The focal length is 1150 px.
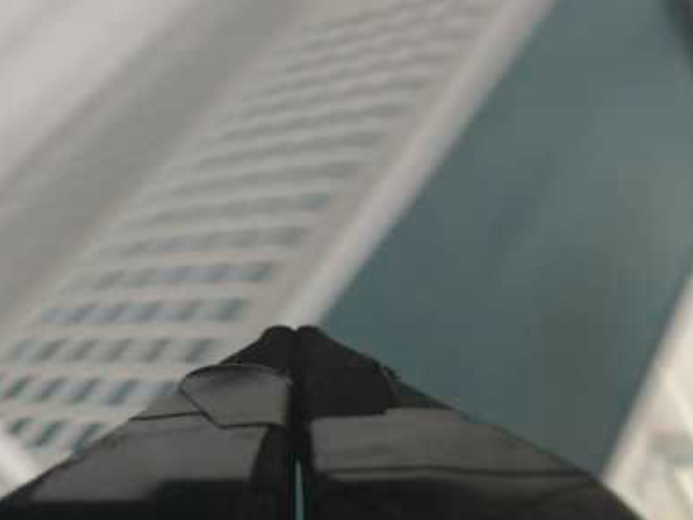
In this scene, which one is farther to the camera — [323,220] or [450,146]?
[450,146]

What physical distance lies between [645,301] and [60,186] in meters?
0.379

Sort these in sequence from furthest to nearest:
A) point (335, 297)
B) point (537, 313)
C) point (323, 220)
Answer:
point (537, 313) > point (335, 297) > point (323, 220)

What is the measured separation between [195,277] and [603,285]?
1.123ft

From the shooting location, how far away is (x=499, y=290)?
548 mm

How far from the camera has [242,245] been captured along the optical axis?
1.080ft

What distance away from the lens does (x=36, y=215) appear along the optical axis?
36.9 centimetres

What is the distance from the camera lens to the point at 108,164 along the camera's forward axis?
393 mm

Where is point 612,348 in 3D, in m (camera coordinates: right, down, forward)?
(0.143, 0.047, 0.618)

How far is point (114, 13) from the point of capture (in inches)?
15.82

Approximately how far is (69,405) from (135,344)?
25 mm

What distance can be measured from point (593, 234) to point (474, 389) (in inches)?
5.34

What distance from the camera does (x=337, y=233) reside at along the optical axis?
307mm

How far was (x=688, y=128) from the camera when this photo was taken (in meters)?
0.703

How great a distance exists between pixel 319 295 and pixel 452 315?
0.764 ft

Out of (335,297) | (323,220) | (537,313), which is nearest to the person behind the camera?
(323,220)

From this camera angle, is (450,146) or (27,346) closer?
(27,346)

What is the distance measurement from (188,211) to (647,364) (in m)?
0.358

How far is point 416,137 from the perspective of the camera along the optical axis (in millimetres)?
332

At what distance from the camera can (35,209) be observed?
0.369 m

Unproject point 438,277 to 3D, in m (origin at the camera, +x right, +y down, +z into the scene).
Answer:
(0.041, 0.008, 0.515)

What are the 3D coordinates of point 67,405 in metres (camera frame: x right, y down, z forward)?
(-0.074, 0.039, 0.300)

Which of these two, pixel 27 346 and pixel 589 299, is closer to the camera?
pixel 27 346
